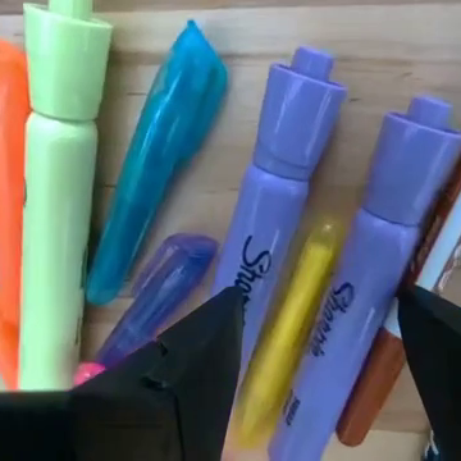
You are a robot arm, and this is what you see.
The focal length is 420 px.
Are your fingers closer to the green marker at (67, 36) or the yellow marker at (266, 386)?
The yellow marker is the closer one.
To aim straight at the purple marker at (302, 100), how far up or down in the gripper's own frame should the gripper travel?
Approximately 5.1 cm up.
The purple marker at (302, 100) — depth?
Approximately 9.4 cm.
